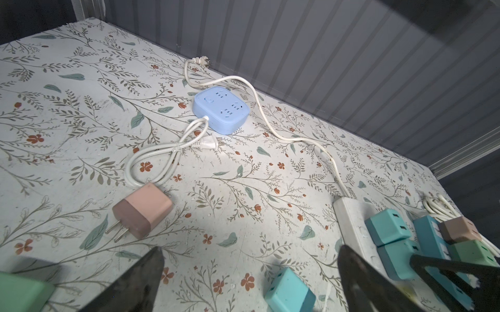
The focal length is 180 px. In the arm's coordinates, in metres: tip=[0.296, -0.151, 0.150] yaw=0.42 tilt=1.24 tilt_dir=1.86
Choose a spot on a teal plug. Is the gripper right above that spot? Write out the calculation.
Teal plug: at (386, 225)
Where the gripper would land: (201, 295)
Offset right in the picture ≈ 0.257 m
Offset up in the picture ≈ 0.081 m
Picture right, in the arm's axes = (cos(yaw), sin(yaw)) = (cos(0.42), sin(0.42)) = (0.913, 0.408)
Picture up, in the arm's axes = (-sin(yaw), cos(yaw)) = (-0.408, 0.913)
Move = offset right × picture right + offset up × picture up = 0.257 × (0.913, 0.408) + 0.081 × (-0.408, 0.913) = (0.202, 0.179) m
Goal = tip + move = (0.296, -0.151) + (0.202, 0.179) = (0.498, 0.028) m
Length of the move = √(0.202² + 0.179²) = 0.270 m
Lined up (within 0.02 m)? 0.270 ≥ 0.02, so no
